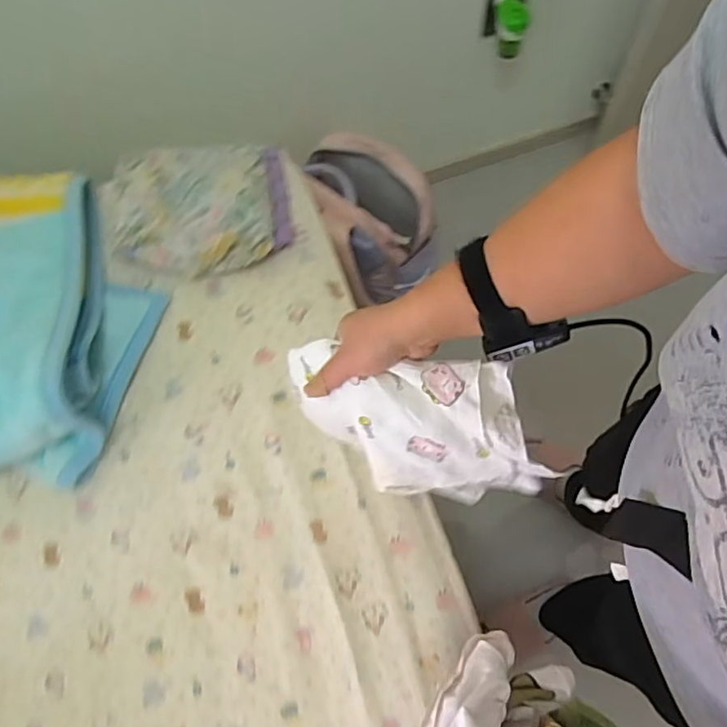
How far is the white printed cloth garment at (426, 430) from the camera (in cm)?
52.9
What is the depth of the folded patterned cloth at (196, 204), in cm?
82.2
